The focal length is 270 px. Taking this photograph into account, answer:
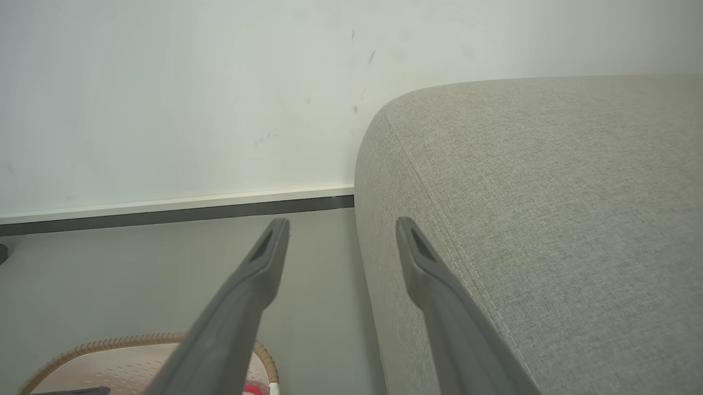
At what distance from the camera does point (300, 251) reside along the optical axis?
58.5cm

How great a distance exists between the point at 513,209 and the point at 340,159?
44.1 centimetres

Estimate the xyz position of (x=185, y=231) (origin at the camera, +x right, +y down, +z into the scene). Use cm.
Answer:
(-39.8, 3.1, 63.0)

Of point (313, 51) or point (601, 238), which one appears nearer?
point (601, 238)

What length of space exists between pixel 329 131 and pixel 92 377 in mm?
519

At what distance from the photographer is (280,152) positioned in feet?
1.824

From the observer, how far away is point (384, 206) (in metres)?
0.275

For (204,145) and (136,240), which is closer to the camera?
(204,145)

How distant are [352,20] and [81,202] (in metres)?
0.712

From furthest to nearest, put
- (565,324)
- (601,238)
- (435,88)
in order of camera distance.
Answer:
1. (435,88)
2. (601,238)
3. (565,324)

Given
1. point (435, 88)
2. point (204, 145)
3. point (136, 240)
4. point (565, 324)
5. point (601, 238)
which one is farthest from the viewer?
point (136, 240)

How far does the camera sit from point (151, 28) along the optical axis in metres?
0.397

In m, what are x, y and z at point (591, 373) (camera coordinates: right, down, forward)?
(0.104, 0.068, 0.110)

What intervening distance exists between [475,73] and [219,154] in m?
0.521

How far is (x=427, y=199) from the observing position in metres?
0.217

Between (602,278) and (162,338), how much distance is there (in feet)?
1.322

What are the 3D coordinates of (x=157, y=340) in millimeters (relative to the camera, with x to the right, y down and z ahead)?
(-227, 142, 302)

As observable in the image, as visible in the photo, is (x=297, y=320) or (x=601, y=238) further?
(x=297, y=320)

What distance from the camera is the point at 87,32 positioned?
1.273 ft

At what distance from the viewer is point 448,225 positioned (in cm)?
19.1

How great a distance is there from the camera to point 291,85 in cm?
47.2

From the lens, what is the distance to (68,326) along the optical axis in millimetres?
456

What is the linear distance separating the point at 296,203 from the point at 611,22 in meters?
0.698
